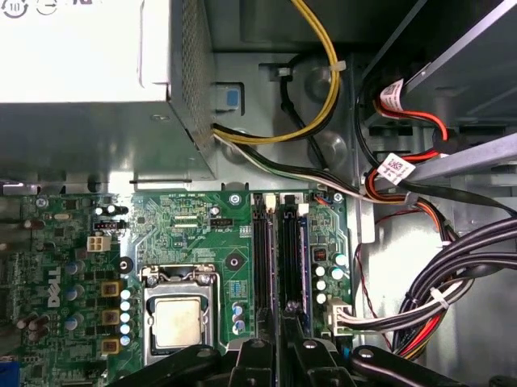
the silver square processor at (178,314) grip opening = 31 millimetres
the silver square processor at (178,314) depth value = 211 millimetres
